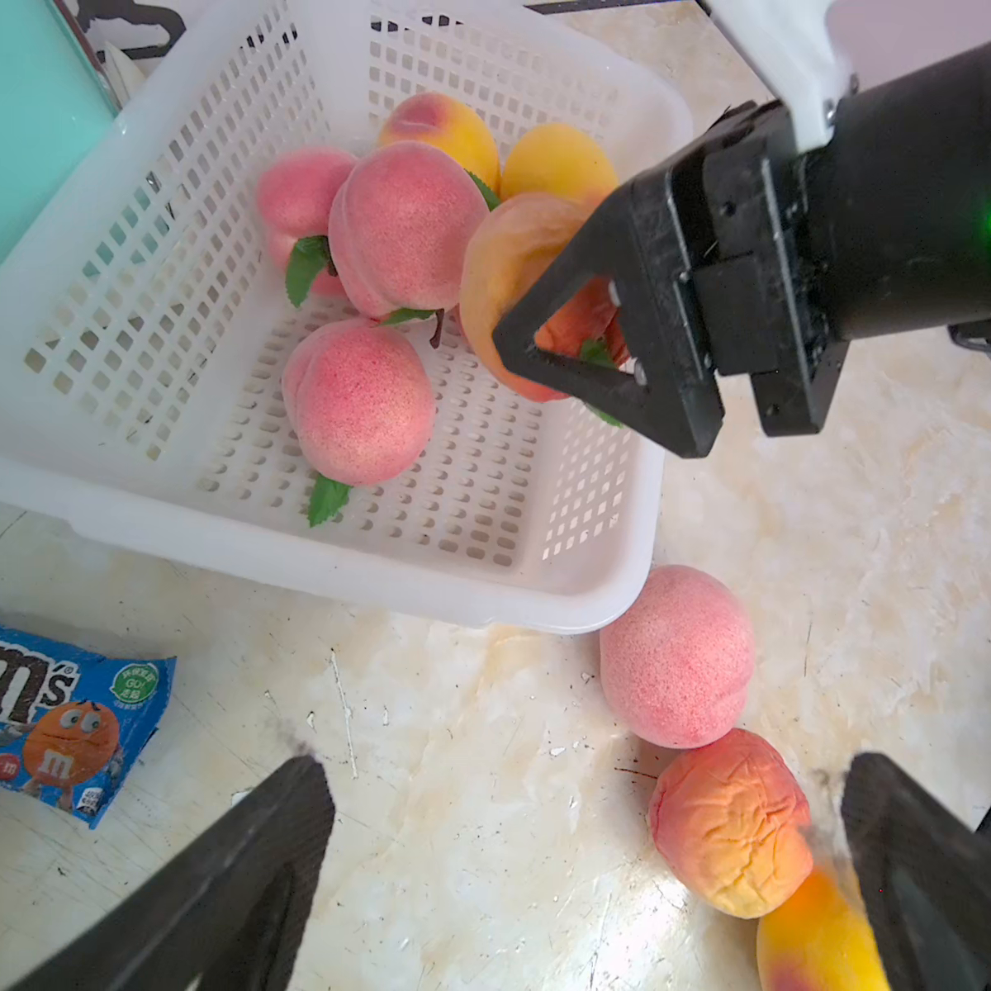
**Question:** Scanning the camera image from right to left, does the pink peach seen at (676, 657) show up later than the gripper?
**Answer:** No

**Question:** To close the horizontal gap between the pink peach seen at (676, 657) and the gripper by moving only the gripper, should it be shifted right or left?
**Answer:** Right

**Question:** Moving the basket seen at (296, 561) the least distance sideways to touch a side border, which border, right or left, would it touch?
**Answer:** Left

